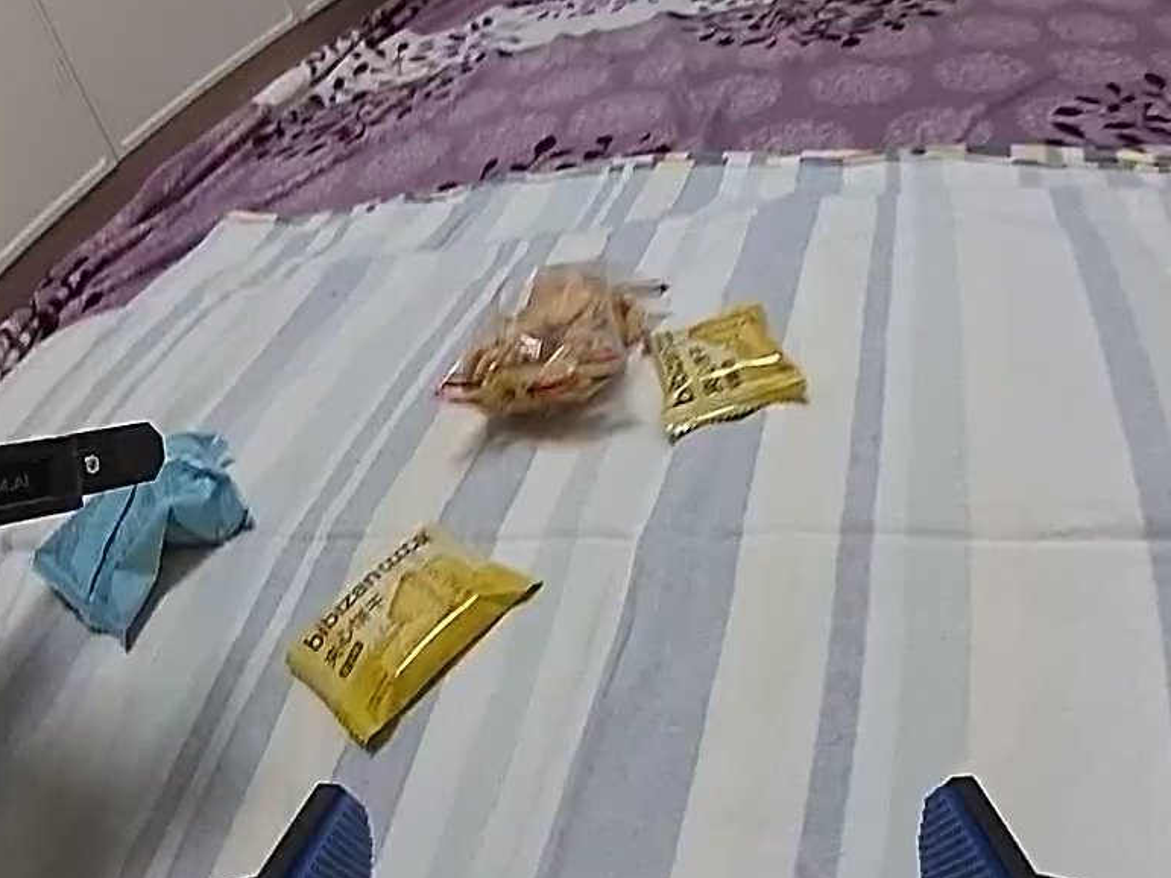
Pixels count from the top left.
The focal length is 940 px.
If y grows downward from the top of the photo, does the yellow biscuit packet at pixel column 433, row 599 have a smaller y than the yellow snack packet at pixel column 720, row 366? Return JSON.
Answer:
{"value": "no"}
Which side of the yellow snack packet at pixel column 720, row 366 needs a block so the yellow biscuit packet at pixel column 433, row 599 can't slide sideways into it, left or right, from the camera's view? Return JSON.
Answer:
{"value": "left"}
